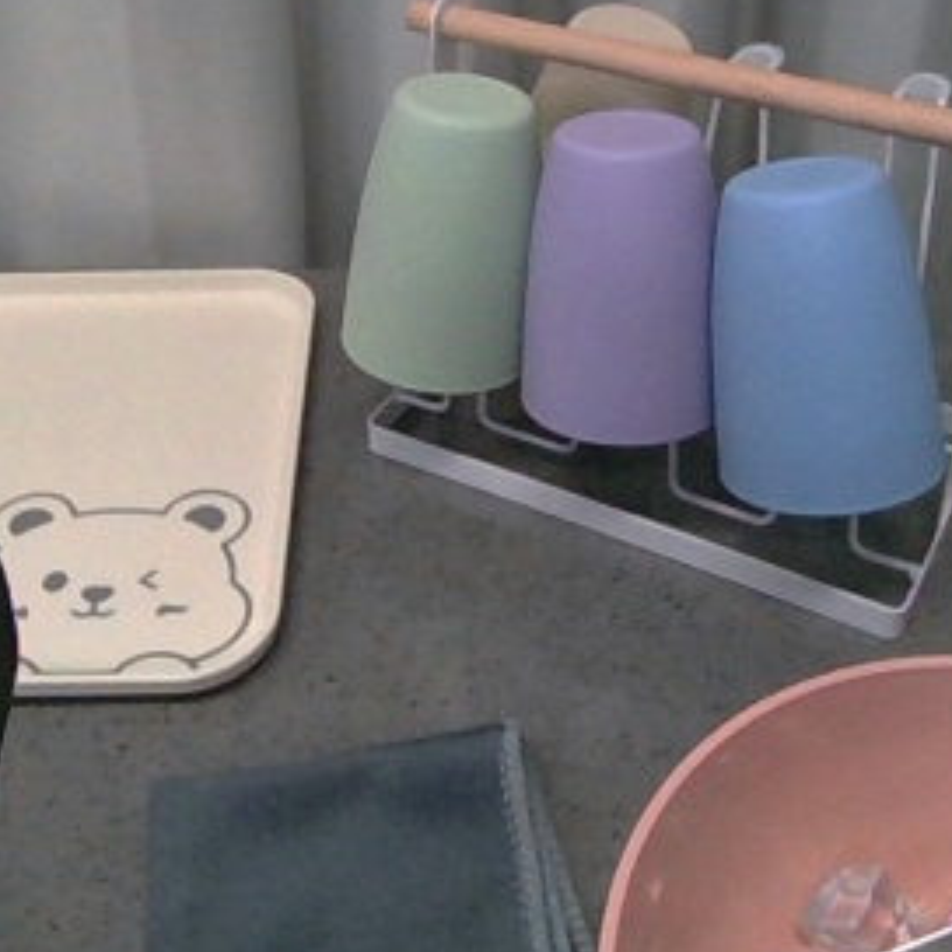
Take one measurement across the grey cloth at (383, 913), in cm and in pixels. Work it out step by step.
Real size ≈ 12.4 cm
Edges: (152, 913), (579, 913)
Apparent size = 579 - 152 = 427 px
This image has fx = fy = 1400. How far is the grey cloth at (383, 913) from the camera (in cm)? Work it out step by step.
Depth = focal length · real size / apparent size = 1400 · 12.4 / 427 = 40.7 cm
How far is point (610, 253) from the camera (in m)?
0.48
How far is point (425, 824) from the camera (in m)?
0.42
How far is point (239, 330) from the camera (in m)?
0.69
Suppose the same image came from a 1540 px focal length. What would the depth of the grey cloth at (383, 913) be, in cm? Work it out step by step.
Depth = focal length · real size / apparent size = 1540 · 12.4 / 427 = 44.7 cm
